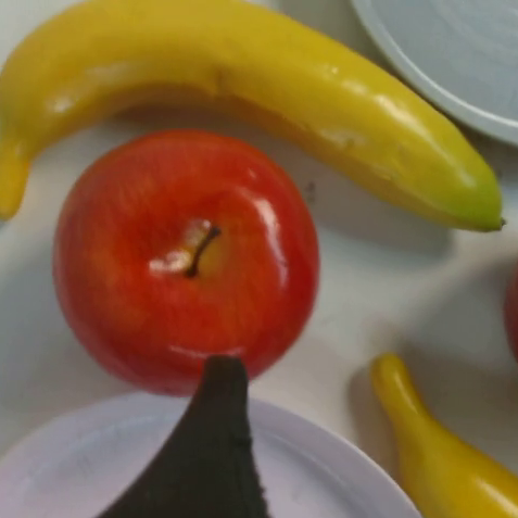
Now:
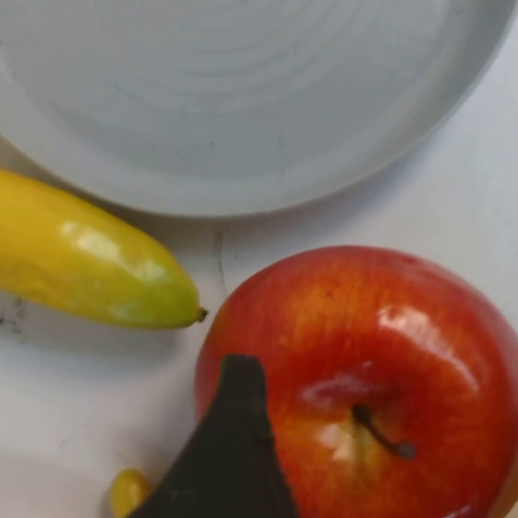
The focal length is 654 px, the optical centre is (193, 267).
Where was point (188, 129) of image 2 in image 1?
[499, 70]
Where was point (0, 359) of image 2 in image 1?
hidden
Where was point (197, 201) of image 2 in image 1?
[507, 131]
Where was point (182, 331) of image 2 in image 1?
[454, 245]
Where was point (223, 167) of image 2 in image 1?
out of view
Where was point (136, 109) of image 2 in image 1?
[455, 41]
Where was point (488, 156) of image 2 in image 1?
out of view
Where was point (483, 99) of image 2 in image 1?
out of view
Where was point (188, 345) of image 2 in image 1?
[456, 258]
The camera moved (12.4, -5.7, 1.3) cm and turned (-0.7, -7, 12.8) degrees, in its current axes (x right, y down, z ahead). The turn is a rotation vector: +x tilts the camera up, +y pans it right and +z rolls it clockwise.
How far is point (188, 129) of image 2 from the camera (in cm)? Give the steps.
Match in image 1: (499, 70)
Lens distortion: small
Corrected for the turn = (499, 70) rotated by (0.7, 7, -12.8) degrees = (546, -28)
Parallax in x = 546 − 188 = 358 px
Pixels from centre = 546 − 193 = 353 px
Depth = (focal length × move right − pixels from centre × move ahead) ÷ parallax = (654 × 12.4 − 353 × 1.3) ÷ 358 = (8109.6 − 458.9) ÷ 358 = 7650.7 ÷ 358 = 21.4 cm
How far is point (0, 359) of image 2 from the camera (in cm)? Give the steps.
Match in image 1: hidden, so can't triangulate
Depth by eye ≈ 22.7 cm
